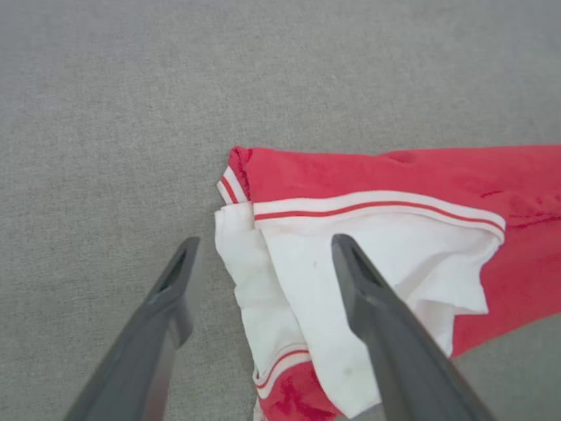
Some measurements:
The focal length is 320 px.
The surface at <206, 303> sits 210 mm from the camera.
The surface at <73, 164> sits 226 mm from the camera.
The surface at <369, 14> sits 304 mm from the camera.
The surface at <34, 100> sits 243 mm from the camera.
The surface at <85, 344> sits 196 mm from the camera.
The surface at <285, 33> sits 285 mm from the camera.
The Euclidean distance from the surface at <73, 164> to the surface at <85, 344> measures 123 mm.
